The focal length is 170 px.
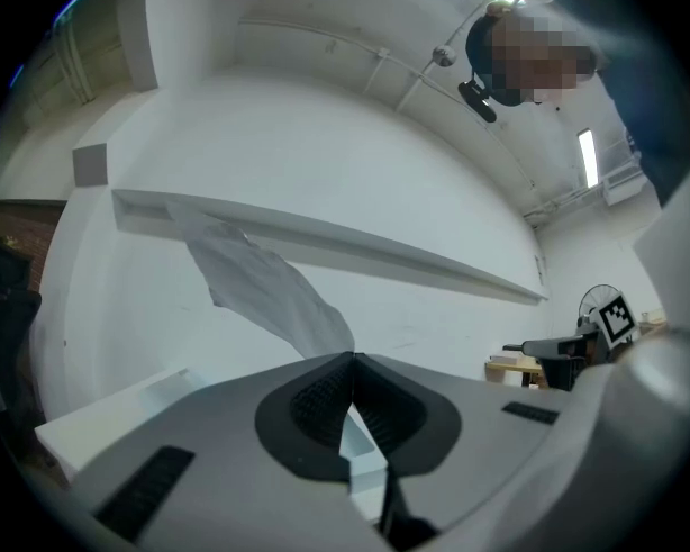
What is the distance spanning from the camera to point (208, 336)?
581mm

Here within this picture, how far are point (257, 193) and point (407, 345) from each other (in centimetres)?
106.4

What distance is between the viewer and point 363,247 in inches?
36.78

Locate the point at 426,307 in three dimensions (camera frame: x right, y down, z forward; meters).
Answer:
(0.514, 0.201, 1.004)

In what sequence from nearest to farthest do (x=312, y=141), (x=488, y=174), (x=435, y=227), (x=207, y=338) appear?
(x=207, y=338), (x=312, y=141), (x=435, y=227), (x=488, y=174)

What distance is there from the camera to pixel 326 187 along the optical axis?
29.48 inches

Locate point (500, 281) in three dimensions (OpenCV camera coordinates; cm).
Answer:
(155.0, 6.2, 133.5)

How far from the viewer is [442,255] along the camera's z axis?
0.935 metres

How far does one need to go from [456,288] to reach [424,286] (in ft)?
1.194

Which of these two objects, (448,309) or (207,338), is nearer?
(207,338)

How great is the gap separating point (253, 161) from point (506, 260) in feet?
7.385

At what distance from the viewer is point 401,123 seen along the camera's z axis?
1.233 m

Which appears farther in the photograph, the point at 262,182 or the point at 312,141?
the point at 312,141

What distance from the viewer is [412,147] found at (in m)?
1.152

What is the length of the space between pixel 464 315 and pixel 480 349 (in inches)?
14.94

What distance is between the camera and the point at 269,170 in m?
0.664

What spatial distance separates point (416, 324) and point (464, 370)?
25.17 inches

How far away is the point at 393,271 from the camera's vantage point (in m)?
0.974

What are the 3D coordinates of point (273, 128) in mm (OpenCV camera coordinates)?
(-400, -813, 724)

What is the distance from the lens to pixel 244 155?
634mm

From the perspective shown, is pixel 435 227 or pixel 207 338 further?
pixel 435 227

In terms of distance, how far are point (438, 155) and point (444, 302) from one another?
1396 millimetres

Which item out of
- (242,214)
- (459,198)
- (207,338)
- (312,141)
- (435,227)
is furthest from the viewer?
(459,198)
